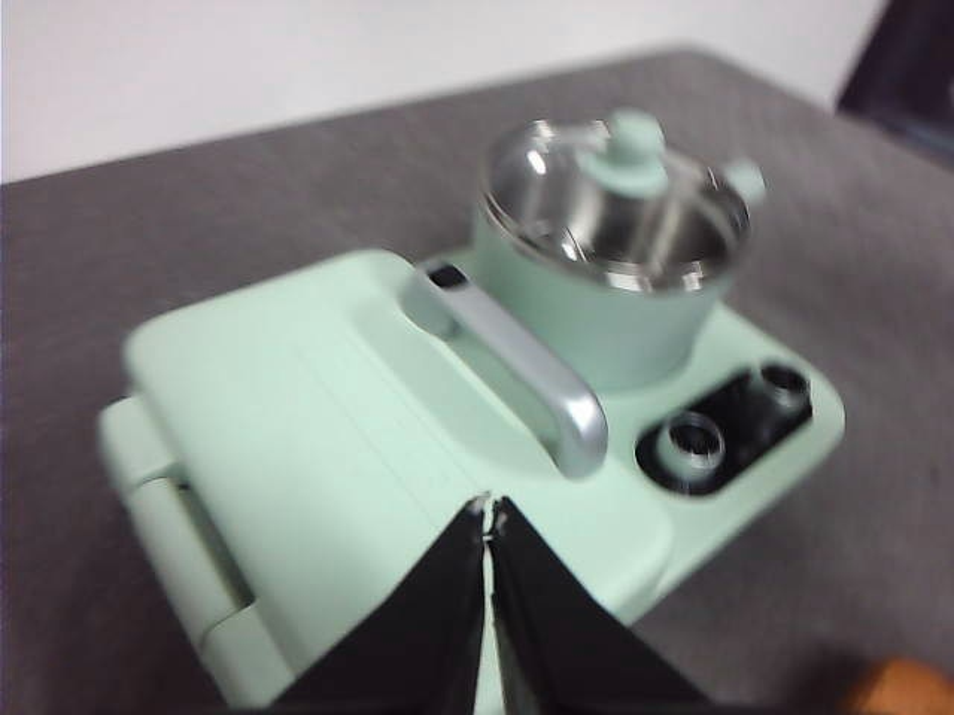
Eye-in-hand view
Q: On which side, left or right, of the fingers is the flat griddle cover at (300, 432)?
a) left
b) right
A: a
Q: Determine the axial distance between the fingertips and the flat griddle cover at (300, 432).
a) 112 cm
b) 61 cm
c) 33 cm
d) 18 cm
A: d
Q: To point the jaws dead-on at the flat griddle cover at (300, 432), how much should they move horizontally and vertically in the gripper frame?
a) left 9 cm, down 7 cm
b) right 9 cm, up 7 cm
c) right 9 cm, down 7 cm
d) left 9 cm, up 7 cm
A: a
